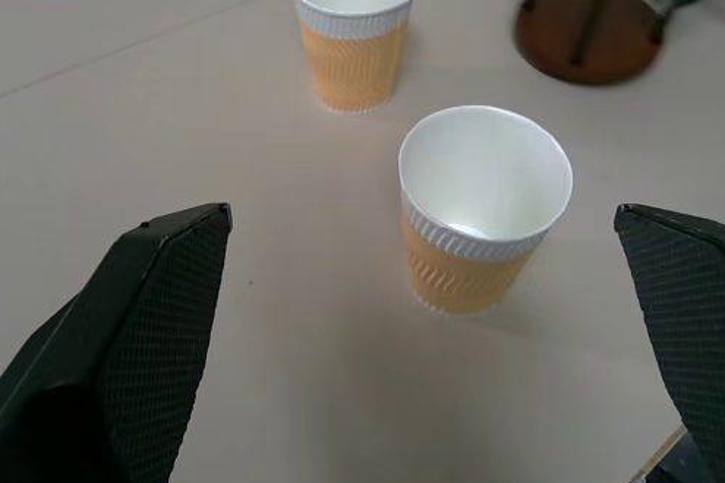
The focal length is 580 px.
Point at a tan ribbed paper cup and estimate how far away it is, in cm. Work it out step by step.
Location: (485, 176)
Opposite edges: (482, 107), (492, 305)
Apparent size = √((492 - 482)² + (305 - 107)²) = 198 px
True size ≈ 9.1 cm
Distance = focal length · true size / apparent size = 580 · 9.1 / 198 = 26.7 cm
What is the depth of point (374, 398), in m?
0.270
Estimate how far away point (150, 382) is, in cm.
7.0
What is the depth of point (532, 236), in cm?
21.4
